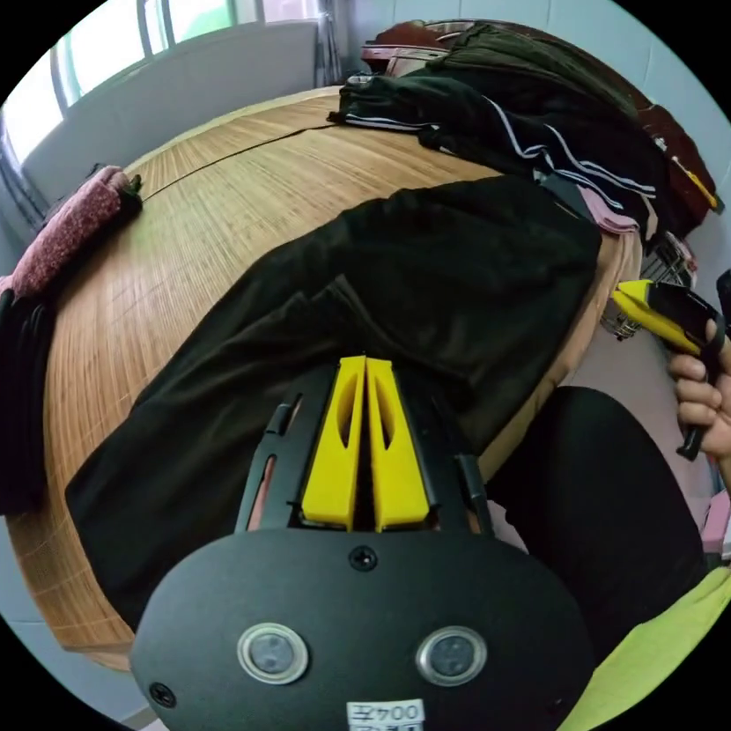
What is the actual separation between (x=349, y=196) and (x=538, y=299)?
28.4 centimetres

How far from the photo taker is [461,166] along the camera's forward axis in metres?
0.382

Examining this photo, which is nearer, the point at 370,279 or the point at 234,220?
the point at 370,279

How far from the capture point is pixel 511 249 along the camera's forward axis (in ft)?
0.725

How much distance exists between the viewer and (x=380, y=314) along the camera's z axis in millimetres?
186

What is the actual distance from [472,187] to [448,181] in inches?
4.80

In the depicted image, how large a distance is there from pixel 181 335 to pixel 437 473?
0.888 ft

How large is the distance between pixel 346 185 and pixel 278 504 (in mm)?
415

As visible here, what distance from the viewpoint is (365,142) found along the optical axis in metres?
0.419

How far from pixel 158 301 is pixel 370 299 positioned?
0.268 meters

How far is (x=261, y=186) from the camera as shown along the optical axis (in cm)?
33.5

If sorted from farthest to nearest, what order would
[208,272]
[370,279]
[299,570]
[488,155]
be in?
1. [488,155]
2. [208,272]
3. [370,279]
4. [299,570]

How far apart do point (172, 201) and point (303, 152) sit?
29.1cm

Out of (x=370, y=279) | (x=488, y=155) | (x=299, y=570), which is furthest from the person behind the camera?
(x=488, y=155)

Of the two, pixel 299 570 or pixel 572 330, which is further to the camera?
pixel 572 330

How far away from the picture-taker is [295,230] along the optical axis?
0.916 feet

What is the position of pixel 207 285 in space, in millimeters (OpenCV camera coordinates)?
(-183, -93, 246)

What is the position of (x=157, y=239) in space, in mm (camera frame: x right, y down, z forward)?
(-348, -211, 294)

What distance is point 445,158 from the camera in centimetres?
39.4

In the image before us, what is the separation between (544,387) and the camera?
21.1 cm

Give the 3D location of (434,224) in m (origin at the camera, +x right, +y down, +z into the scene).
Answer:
(0.071, -0.144, 0.225)

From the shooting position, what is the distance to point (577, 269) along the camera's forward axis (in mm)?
227

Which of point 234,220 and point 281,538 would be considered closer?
point 281,538
